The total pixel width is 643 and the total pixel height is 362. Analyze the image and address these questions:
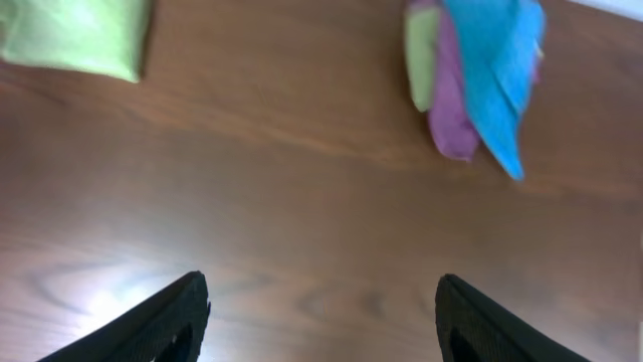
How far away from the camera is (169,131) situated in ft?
1.423

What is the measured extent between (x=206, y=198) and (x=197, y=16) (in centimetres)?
25.5

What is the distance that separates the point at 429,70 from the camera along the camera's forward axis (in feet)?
1.506

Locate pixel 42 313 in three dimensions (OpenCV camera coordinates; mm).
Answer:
(-334, 162, 391)

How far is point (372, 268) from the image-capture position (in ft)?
1.526

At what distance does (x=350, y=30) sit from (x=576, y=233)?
48.9cm

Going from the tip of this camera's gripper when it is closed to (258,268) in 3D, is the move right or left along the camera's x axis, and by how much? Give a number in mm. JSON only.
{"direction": "left", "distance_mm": 80}

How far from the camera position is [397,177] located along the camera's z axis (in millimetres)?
483

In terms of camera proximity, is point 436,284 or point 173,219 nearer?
point 173,219

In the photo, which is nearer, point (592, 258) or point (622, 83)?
point (592, 258)

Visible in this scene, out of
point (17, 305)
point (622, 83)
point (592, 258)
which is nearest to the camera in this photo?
point (17, 305)

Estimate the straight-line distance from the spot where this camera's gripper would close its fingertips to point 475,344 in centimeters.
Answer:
4.2

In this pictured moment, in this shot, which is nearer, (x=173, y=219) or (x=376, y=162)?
(x=173, y=219)

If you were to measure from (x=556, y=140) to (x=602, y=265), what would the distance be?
21.9cm

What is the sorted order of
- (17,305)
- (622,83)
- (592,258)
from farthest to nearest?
(622,83)
(592,258)
(17,305)

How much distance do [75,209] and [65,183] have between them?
0.116 feet

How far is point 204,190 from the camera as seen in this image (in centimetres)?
43.5

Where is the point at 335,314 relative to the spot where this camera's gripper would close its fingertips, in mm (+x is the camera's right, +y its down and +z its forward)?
(23, 151, 356)

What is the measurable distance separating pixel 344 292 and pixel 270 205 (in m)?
0.158

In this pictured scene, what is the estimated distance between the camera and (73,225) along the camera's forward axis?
404mm

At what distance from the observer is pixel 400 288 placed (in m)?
0.470

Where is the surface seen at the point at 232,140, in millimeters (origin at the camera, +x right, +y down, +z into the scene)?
(-118, -54, 447)

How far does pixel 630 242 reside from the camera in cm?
54.4

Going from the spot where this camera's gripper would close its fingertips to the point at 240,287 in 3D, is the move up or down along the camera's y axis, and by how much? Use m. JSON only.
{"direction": "down", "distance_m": 0.108}

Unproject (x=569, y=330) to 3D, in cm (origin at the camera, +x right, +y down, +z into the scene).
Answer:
(39.6, 23.8, 51.0)

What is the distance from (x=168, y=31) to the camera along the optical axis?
445 millimetres

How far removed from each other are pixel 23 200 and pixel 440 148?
22.00 inches
